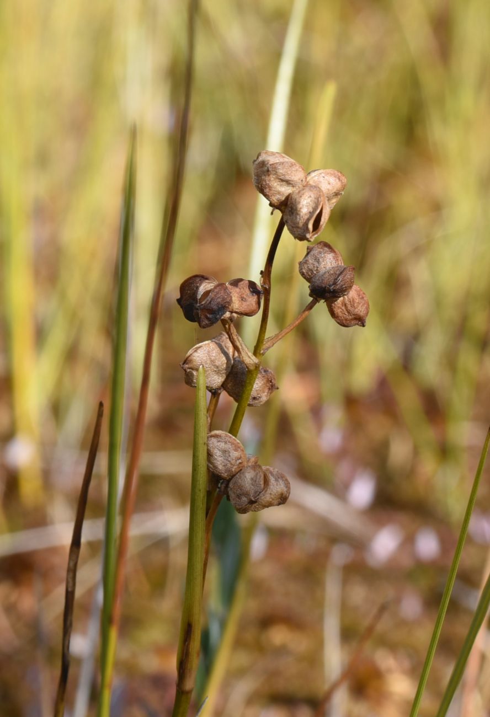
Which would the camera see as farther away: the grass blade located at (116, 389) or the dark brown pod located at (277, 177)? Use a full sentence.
Of the grass blade located at (116, 389) and the dark brown pod located at (277, 177), the one with the larger depth is the grass blade.
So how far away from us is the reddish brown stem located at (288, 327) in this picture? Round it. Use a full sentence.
The distance from the camera to the reddish brown stem located at (288, 327) is 0.13 m.
